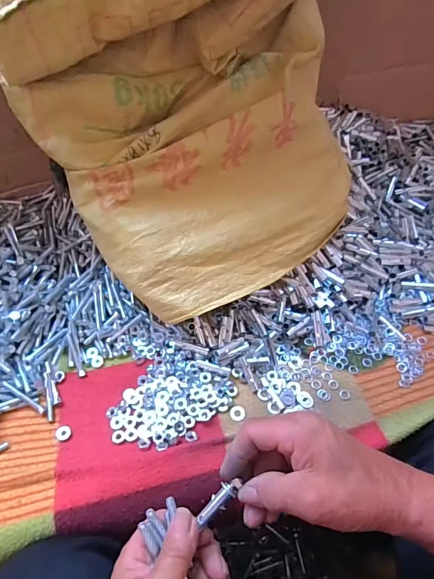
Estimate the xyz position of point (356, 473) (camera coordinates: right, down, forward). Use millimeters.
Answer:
(101, 134, 275)

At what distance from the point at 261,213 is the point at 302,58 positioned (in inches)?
7.38

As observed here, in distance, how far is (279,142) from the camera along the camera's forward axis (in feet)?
1.531

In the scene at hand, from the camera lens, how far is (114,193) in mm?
440

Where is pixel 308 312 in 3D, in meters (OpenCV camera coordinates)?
(0.123, 0.031, 0.508)

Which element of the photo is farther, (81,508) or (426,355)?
(426,355)

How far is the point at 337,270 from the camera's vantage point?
1.664 ft

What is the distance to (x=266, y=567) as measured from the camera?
0.602 metres

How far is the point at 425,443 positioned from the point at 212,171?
1.268 ft

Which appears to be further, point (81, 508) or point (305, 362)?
point (305, 362)

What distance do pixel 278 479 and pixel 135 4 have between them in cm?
42.7

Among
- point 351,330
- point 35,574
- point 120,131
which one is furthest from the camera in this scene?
point 351,330

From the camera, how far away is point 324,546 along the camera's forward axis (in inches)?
24.78

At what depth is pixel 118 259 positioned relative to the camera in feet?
1.456

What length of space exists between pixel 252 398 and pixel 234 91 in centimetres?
36.2

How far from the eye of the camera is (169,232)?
0.441m

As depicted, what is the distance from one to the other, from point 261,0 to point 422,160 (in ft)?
1.479

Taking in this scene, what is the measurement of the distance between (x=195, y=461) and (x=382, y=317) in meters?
0.306

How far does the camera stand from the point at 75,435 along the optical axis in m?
0.431

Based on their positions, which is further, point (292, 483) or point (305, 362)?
point (305, 362)

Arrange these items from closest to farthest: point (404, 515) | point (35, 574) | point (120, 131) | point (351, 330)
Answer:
1. point (404, 515)
2. point (35, 574)
3. point (120, 131)
4. point (351, 330)

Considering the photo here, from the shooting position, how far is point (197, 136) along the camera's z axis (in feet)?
1.396

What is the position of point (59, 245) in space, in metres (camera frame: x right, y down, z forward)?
(-0.229, -0.064, 0.552)
